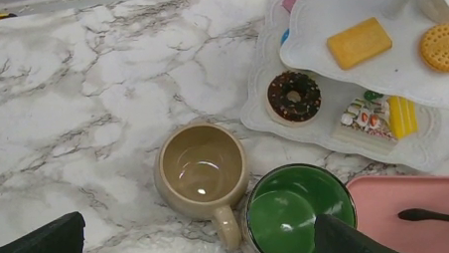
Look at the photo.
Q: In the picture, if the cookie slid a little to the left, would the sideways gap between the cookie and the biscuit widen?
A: No
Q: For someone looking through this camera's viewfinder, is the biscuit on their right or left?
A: Right
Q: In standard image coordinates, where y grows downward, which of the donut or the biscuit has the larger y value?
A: The donut
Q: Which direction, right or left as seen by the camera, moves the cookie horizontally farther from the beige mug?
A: Right
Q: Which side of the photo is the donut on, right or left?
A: Right
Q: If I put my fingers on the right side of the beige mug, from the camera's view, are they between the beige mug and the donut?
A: Yes
